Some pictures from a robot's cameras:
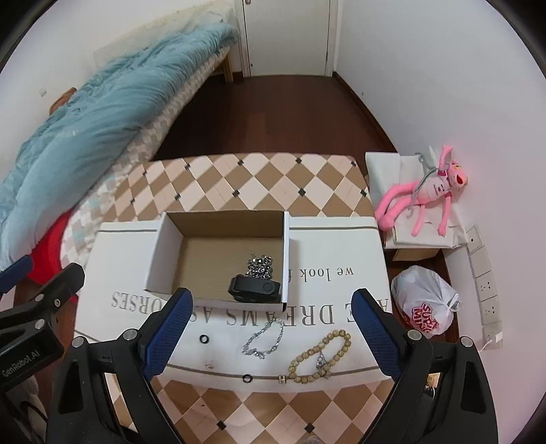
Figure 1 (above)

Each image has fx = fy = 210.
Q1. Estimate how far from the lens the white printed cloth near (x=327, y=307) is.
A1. Approximately 27.5 cm.

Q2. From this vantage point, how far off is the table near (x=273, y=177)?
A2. I'd say 39.5 cm.

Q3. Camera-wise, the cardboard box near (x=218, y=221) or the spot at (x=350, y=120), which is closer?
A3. The cardboard box near (x=218, y=221) is closest.

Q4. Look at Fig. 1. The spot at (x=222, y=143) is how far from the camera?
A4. Around 115.8 cm.

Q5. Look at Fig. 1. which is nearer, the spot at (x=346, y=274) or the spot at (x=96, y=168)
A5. That would be the spot at (x=346, y=274).

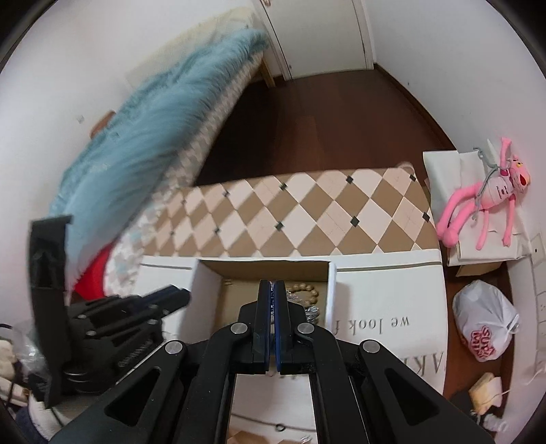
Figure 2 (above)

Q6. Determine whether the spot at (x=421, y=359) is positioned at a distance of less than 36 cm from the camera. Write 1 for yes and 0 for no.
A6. 1

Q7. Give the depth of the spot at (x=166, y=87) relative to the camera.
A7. The spot at (x=166, y=87) sits about 119.4 cm away.

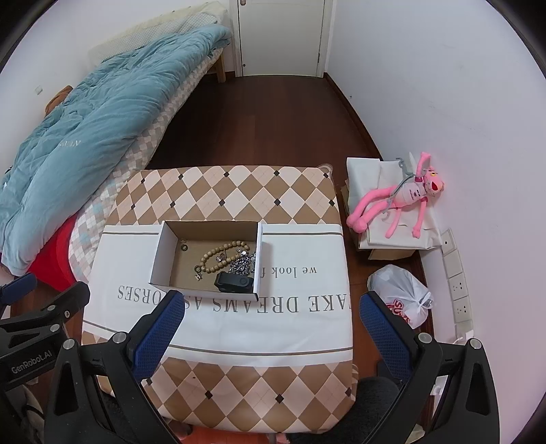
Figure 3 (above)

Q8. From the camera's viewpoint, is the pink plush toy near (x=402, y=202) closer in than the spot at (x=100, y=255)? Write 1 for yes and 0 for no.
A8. 0

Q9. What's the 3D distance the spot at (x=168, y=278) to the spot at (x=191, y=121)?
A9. The distance is about 141.1 cm.

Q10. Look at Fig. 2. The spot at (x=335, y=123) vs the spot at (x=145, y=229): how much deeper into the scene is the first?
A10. The spot at (x=335, y=123) is 67.8 cm farther back.

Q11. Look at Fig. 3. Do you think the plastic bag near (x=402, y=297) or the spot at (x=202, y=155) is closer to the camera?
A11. The plastic bag near (x=402, y=297), I think.

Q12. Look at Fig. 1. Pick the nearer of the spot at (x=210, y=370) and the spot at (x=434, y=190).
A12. That's the spot at (x=210, y=370).

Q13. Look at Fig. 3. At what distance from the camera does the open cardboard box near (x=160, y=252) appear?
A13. I'd say 33.1 cm.

